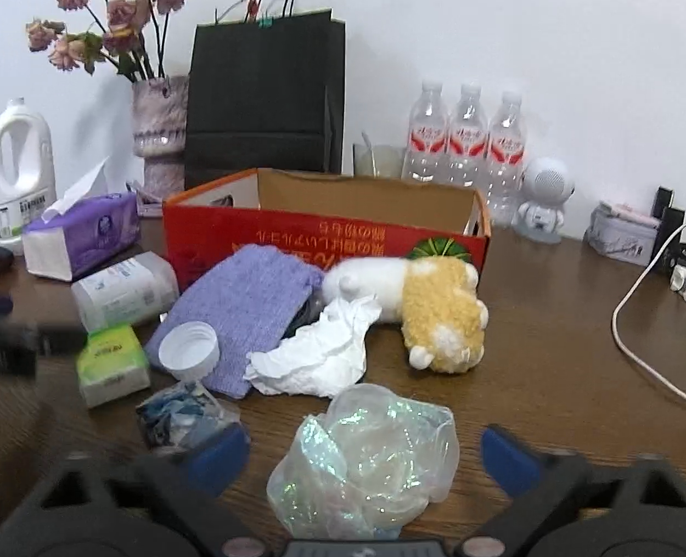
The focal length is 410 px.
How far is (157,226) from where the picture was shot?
562mm

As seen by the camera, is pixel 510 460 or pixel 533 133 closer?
pixel 510 460

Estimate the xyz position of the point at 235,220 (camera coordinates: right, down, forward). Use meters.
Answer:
(-0.103, -0.057, 0.382)

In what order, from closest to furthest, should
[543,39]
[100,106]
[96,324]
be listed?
[96,324], [543,39], [100,106]

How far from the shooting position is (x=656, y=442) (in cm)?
19.7

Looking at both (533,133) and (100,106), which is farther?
(100,106)

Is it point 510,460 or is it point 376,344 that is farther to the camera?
point 376,344

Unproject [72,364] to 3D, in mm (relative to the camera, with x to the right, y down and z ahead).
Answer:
(-209, 58, 258)

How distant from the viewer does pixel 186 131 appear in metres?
0.631

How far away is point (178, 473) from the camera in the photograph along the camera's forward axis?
74 millimetres

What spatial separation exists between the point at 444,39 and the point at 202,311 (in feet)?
1.876

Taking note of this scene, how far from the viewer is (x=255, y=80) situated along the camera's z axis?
58.1cm

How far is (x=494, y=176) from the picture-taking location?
0.596m

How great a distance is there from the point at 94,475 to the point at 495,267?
1.507 feet

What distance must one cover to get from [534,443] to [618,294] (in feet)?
1.050

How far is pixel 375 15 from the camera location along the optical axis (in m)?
0.586

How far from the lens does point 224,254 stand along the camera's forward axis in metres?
0.400

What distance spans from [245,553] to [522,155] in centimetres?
64.3

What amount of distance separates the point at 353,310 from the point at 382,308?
0.122 feet

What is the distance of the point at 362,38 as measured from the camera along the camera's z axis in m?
0.609

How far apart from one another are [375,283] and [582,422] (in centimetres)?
17.5

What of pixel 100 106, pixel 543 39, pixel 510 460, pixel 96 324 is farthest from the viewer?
pixel 100 106

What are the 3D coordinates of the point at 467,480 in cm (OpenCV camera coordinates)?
(6.4, 10.3, 18.4)
